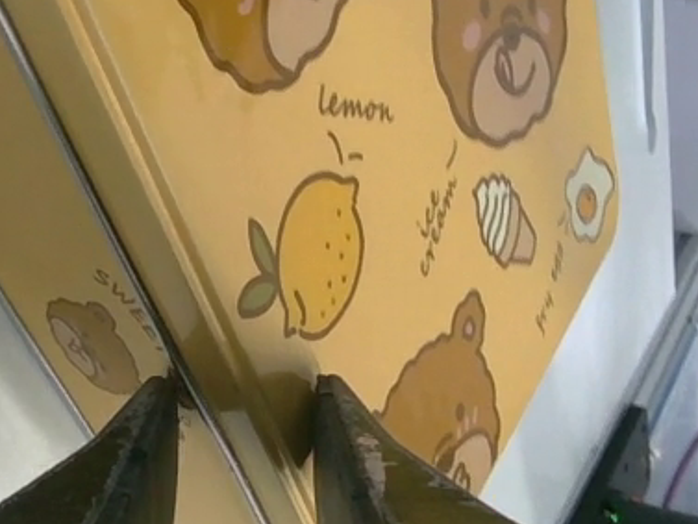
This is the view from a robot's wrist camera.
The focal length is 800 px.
What is the distance between the camera and the point at (319, 189)? A rough figure will do.
That's 6 in.
At what distance from the camera does the point at (258, 343) appear? A rough figure will do.
Somewhere near 5 in.
dist the point at (487, 426) to the point at (258, 343)? A rough figure will do.
4 in or so.
How far is the point at (487, 426) from where the picture was taken? A rough figure will do.
Roughly 8 in from the viewpoint.
Please tell me whether the point at (363, 391) or the point at (191, 367) is farther from the camera.
The point at (363, 391), I'd say.
